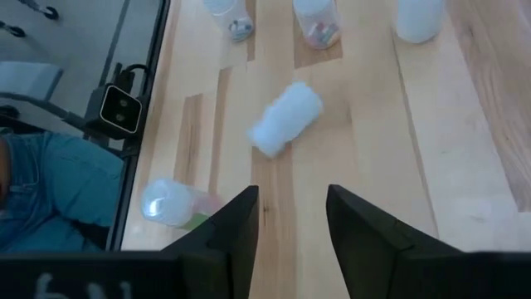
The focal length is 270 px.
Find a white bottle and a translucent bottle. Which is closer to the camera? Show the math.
White bottle: at (419, 12), depth ~ 19.4 cm
Translucent bottle: at (310, 15), depth ~ 22.0 cm
Comparison: 19.4 < 22.0
Answer: white bottle
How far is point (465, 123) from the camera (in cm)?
18.6
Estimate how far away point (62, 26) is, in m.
2.593
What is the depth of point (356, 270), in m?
0.079
